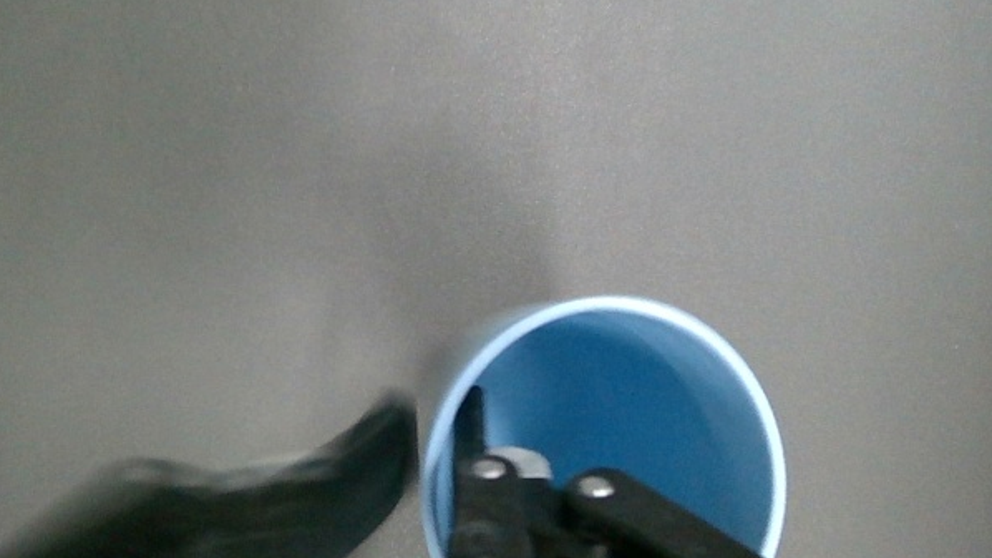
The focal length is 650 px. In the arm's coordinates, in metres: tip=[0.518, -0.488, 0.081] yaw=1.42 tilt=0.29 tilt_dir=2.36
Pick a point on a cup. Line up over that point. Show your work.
Cup: at (624, 384)
Where the gripper would land: (432, 453)
Error right in the picture: about 0.071 m
Error up in the picture: about 0.010 m
Picture right, in the arm's axes = (cos(yaw), sin(yaw)) = (cos(1.42), sin(1.42)) = (0.150, 0.989)
Picture up, in the arm's axes = (-sin(yaw), cos(yaw)) = (-0.989, 0.150)
Move = error right * picture right + error up * picture up = 0.071 * (0.150, 0.989) + 0.010 * (-0.989, 0.150) = (0.001, 0.072) m
New position = tip + move = (0.518, -0.488) + (0.001, 0.072) = (0.519, -0.416) m
Length of the move = sqrt(0.001^2 + 0.072^2) = 0.072 m
Lined up before moving (within 0.02 m)? 0.072 >= 0.02, so no
